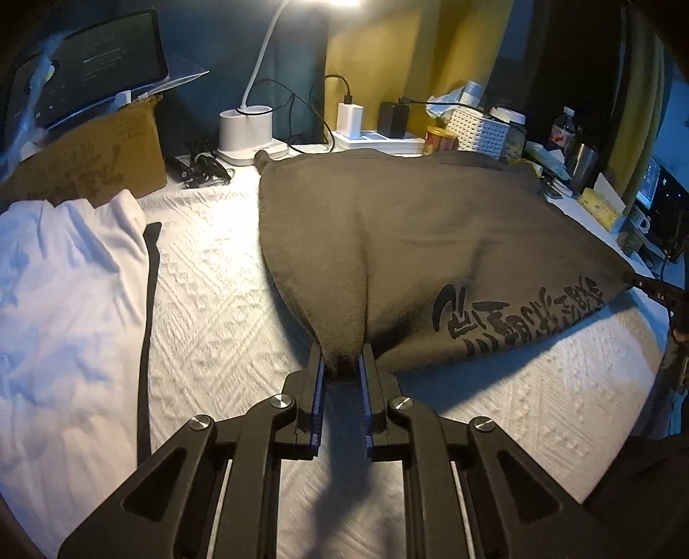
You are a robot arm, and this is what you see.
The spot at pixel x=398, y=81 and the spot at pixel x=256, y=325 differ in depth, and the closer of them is the spot at pixel x=256, y=325.
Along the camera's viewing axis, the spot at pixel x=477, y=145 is thirty-nine centimetres out.
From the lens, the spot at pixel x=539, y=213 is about thirty centimetres away.
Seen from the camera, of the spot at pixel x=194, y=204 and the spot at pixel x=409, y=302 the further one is the spot at pixel x=194, y=204.
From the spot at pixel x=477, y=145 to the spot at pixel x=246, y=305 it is forty-six centimetres.
